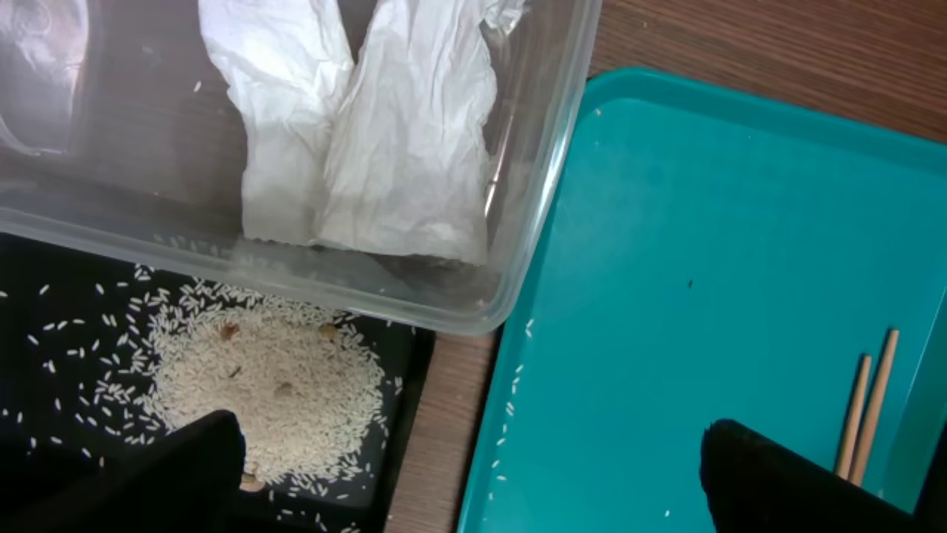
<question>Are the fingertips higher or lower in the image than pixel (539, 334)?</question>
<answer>Lower.</answer>
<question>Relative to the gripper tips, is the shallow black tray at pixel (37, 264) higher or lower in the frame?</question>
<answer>Higher.</answer>
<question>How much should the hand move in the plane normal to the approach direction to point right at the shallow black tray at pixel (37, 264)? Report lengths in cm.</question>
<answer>Left 25.5 cm, then down 4.8 cm.</answer>
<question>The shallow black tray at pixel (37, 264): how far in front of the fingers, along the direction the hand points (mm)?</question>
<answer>About 179 mm.</answer>
